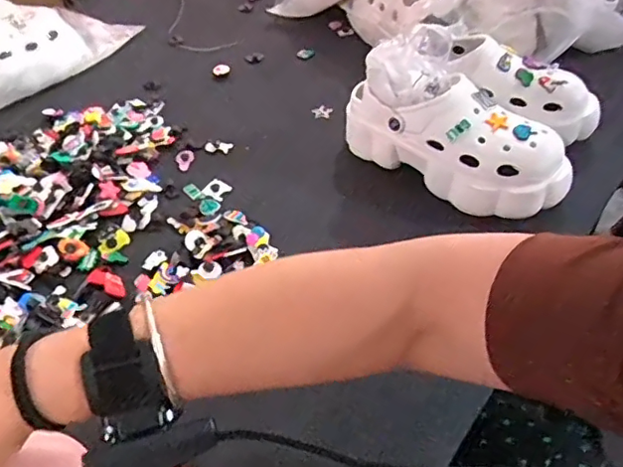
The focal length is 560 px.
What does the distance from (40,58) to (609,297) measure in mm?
842

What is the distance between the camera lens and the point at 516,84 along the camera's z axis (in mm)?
655

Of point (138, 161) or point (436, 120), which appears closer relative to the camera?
point (436, 120)

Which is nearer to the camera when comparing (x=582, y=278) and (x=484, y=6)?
(x=582, y=278)

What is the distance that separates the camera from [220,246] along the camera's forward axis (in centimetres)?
58.4

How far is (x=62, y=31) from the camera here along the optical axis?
878 millimetres

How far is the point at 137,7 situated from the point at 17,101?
1.318ft

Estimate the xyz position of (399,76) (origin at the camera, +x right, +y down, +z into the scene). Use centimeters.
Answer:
(9.7, -17.3, 61.0)

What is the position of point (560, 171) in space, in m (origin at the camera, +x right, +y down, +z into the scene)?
(0.257, -0.064, 0.570)

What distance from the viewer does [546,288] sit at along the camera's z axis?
0.899 feet

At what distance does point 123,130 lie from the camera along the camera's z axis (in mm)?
743

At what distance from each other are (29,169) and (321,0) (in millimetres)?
562

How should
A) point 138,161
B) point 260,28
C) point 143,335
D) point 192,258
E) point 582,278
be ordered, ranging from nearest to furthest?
point 582,278 → point 143,335 → point 192,258 → point 138,161 → point 260,28

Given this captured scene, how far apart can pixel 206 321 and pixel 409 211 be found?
0.388 meters

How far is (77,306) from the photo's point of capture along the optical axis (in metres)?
0.553

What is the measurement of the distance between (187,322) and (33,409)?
0.084 meters

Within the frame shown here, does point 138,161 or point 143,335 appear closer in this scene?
point 143,335

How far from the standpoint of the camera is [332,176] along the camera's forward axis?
2.264 feet

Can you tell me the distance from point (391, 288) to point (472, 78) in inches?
17.13

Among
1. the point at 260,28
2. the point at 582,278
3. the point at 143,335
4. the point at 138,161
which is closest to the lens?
the point at 582,278

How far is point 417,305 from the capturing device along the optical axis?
0.978 ft

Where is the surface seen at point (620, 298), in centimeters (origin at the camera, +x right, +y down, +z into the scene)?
(14.5, 3.0, 25.8)

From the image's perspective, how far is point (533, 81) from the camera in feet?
2.150
